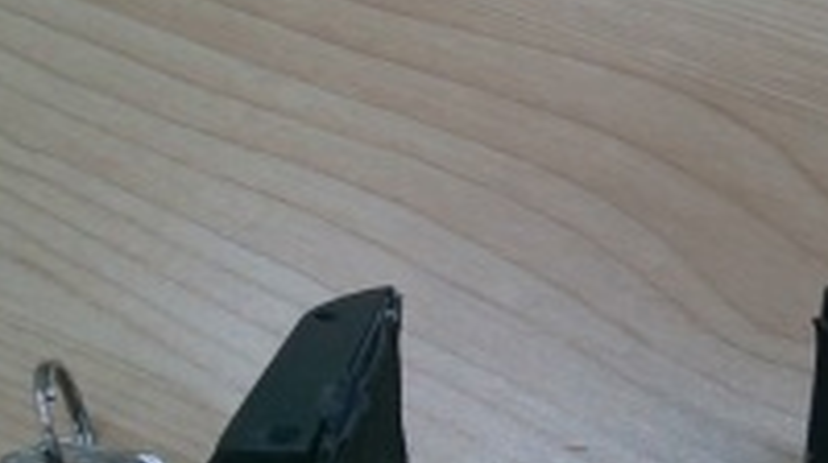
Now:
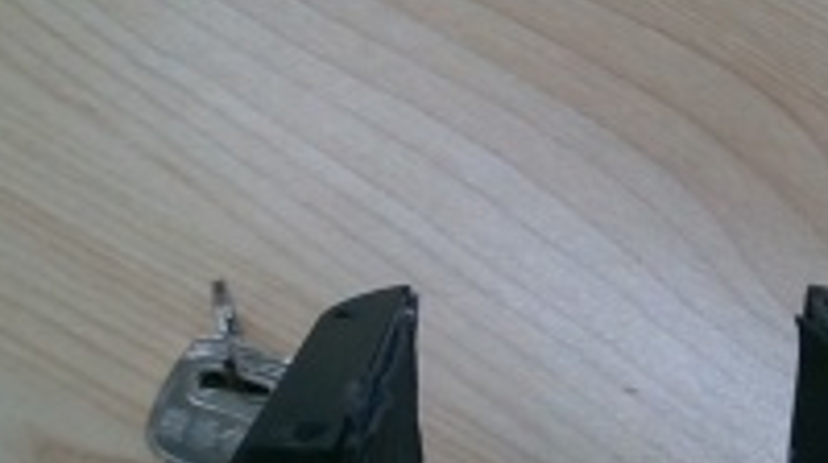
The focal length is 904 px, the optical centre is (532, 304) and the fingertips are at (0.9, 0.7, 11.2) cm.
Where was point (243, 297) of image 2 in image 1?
[97, 394]
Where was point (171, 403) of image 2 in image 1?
out of view
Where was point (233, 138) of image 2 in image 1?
[104, 225]
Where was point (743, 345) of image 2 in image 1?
[708, 374]
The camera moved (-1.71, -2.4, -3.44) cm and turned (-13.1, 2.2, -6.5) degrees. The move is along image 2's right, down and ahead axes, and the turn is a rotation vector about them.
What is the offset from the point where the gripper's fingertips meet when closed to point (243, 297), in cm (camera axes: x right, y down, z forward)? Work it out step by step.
Match in image 1: (97, 394)
Lens distortion: small
With the camera's turn undone = (97, 394) rotated by (13.1, -2.2, 6.5) degrees = (53, 133)
Disparity in x = 53 - 243 = -190 px
Pixels from centre = 53 - 532 = -479 px
Depth = (focal length * move right - pixels from centre * move ahead) / disparity = (904 * (-1.71) - (-479) * (-3.44)) / (-190) = (-1545.84 - 1647.76) / (-190) = -3193.6 / (-190) = 16.8 cm
Right of the camera = (x - centre x) * depth / focal length = (243 - 532) * 16.8 / 904 = -5.4 cm
Down from the camera = (y - centre y) * depth / focal length = (297 - 304) * 16.8 / 904 = -0.1 cm
Offset = (right, down, depth) - fingertips = (-5.4, -0.1, 16.8) - (0.9, 0.7, 11.2) = (-6.3, -0.8, 5.6) cm
Between the fingers? no
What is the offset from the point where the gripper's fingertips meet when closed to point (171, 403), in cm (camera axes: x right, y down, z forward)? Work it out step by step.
Match in image 1: out of view, so can't triangulate
Depth by eye ≈ 15.1 cm
Right of the camera = (x - centre x) * depth / focal length = (171 - 532) * 15.1 / 904 = -6.0 cm
Down from the camera = (y - centre y) * depth / focal length = (403 - 304) * 15.1 / 904 = 1.7 cm
Offset = (right, down, depth) - fingertips = (-6.0, 1.7, 15.1) - (0.9, 0.7, 11.2) = (-6.9, 1.0, 3.9) cm
Between the fingers? no
